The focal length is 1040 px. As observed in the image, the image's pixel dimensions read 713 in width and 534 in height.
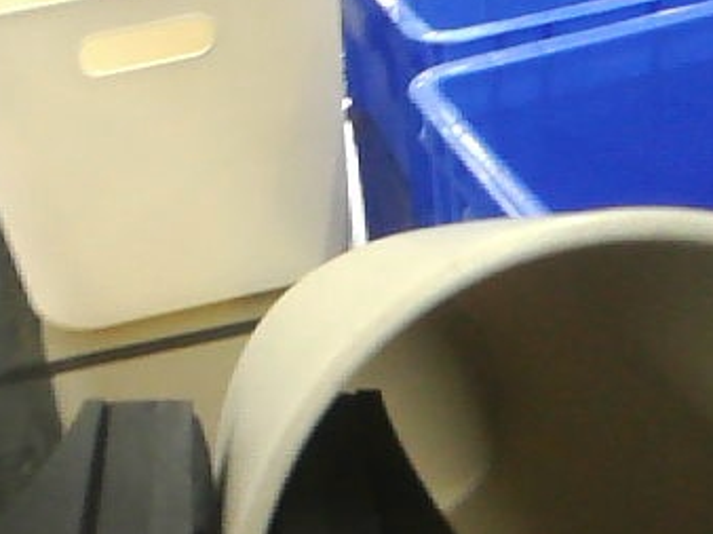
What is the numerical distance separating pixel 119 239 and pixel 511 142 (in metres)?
0.24

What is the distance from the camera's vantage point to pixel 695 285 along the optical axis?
0.420ft

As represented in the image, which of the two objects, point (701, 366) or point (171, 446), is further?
point (701, 366)

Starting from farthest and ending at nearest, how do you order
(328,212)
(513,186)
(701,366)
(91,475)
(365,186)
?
(365,186)
(328,212)
(513,186)
(701,366)
(91,475)

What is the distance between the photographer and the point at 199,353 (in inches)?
25.62

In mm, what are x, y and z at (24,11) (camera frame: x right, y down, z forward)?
(-173, -134, 525)

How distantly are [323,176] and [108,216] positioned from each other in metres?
0.14

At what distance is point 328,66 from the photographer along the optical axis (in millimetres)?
612

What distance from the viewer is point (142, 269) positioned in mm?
649

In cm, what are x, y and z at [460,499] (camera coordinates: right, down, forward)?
(1.8, 4.1, 19.1)

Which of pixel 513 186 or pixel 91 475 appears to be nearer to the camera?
pixel 91 475

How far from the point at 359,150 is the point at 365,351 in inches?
29.90

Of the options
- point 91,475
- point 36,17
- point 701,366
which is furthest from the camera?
point 36,17

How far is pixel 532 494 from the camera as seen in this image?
0.18 meters

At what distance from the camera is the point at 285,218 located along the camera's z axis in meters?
0.66

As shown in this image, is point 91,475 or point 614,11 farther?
point 614,11

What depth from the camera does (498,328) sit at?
0.18 meters

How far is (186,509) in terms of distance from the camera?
0.09m

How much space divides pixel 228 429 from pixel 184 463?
24 mm

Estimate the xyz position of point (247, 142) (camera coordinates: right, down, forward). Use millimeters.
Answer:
(-64, -74, 614)

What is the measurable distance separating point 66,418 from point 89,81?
200mm

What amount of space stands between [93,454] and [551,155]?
0.52 m

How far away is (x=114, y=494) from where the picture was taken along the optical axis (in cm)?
9.7
